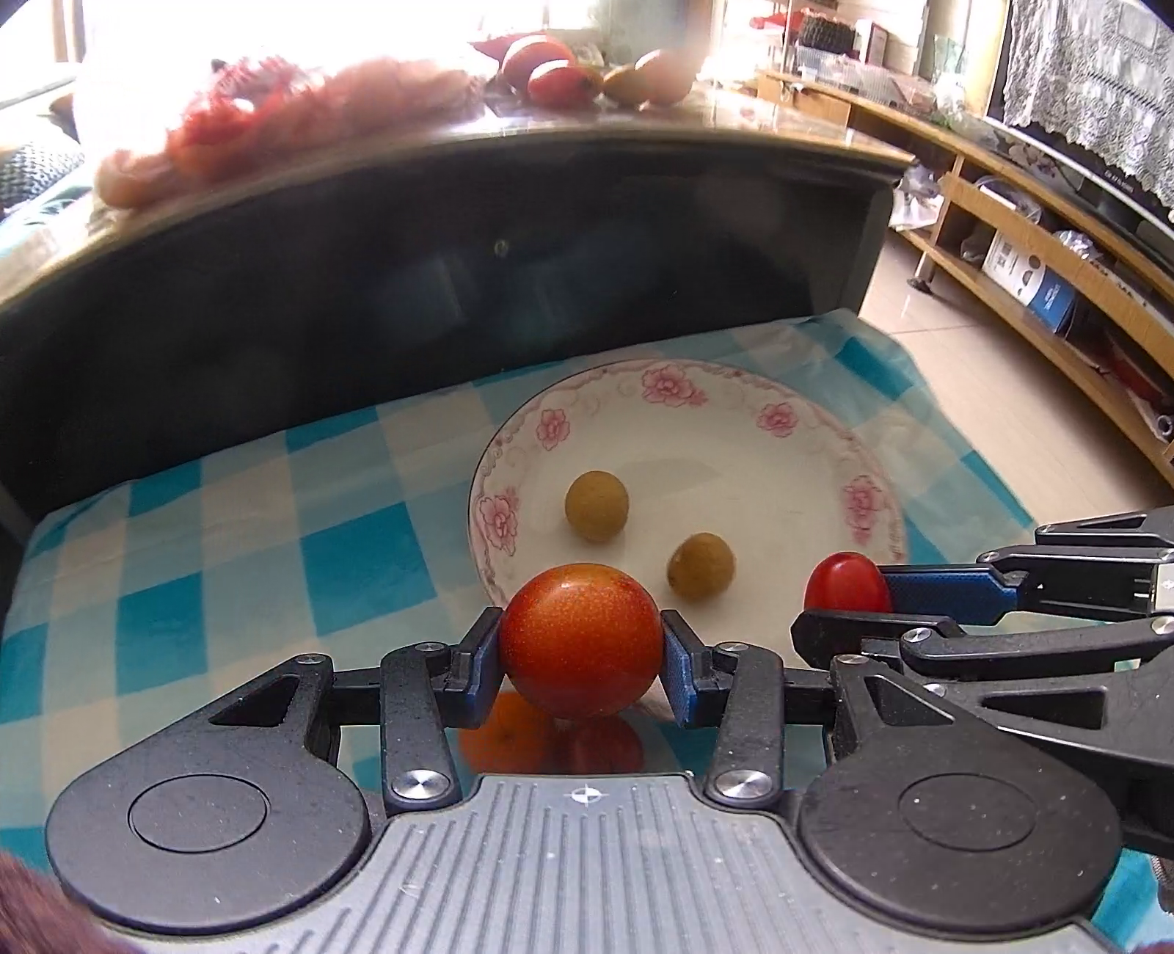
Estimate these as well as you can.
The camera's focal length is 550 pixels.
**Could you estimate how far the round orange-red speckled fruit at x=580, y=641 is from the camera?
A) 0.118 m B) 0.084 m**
A)

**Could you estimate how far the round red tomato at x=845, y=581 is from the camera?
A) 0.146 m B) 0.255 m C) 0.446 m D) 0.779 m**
A)

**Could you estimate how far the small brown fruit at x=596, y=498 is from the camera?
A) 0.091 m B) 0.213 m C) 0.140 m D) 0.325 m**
B)

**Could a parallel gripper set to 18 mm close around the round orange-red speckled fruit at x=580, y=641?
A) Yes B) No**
B)

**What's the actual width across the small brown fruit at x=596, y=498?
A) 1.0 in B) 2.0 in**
A)

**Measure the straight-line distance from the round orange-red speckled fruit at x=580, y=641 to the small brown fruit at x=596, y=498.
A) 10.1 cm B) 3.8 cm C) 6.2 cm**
A)

